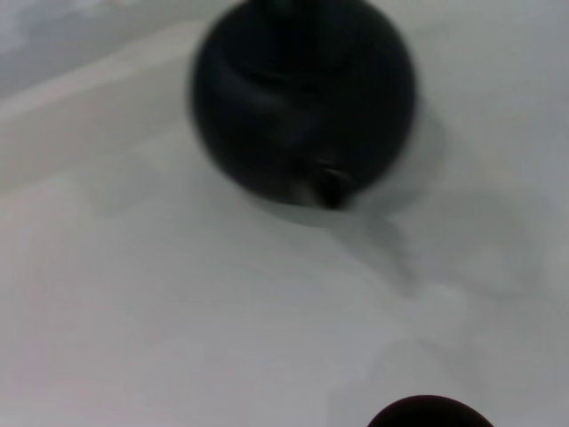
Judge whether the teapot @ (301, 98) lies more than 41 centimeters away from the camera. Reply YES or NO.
NO
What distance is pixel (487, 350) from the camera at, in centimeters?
approx. 26 centimeters
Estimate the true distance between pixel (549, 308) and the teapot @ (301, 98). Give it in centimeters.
approx. 16 centimeters
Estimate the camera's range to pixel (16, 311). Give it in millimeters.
approx. 305 millimeters
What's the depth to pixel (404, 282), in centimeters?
approx. 29 centimeters
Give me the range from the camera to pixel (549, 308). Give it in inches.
approx. 11 inches
